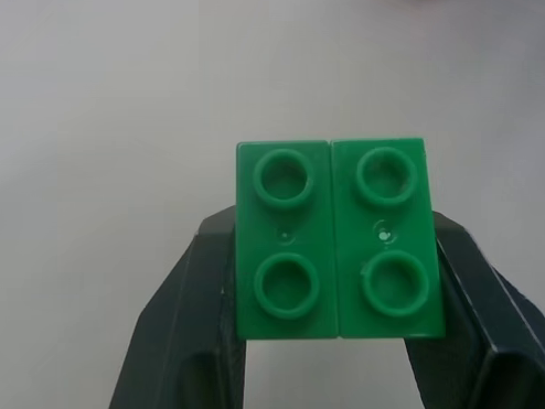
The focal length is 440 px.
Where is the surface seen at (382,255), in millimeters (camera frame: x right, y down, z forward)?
(18, 8, 71)

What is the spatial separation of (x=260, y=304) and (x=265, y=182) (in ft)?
0.068

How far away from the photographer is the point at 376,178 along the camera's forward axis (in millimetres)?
77

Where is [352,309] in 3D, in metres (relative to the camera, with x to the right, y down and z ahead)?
(0.013, 0.017, 0.071)

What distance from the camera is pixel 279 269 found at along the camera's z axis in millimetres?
72

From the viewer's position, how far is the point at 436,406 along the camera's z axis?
77 mm

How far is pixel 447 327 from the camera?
70 millimetres

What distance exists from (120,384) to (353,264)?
0.128 ft

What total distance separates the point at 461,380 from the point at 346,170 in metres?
0.037

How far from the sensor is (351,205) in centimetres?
7.5

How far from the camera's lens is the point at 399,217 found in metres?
0.074

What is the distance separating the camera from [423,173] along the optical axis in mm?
75

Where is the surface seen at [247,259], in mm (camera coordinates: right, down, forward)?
(-4, 9, 74)

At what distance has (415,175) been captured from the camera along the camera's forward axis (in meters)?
0.074

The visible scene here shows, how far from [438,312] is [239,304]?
0.032 meters

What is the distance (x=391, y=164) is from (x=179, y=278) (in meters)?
0.041

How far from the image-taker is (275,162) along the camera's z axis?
76 millimetres
